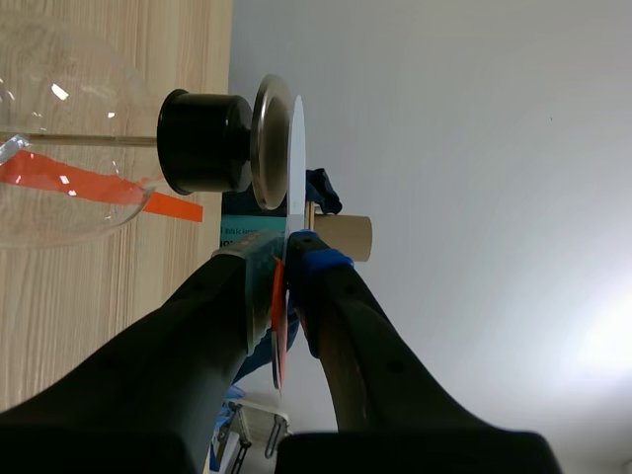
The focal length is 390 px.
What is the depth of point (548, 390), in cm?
166.7
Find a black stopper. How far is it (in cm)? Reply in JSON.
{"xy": [202, 142], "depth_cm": 13.1}
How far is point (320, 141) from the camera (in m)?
1.072
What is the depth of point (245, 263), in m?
0.100
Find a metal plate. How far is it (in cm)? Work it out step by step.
Location: (269, 129)
Edges: (266, 207), (274, 75)
Size in pixels = sqrt((274 - 266)^2 + (207 - 75)^2) = 132 px
Physical size ≈ 4.6 cm
Distance from the camera = focal length * physical size / size in pixels = 390 * 4.6 / 132 = 13.6 cm
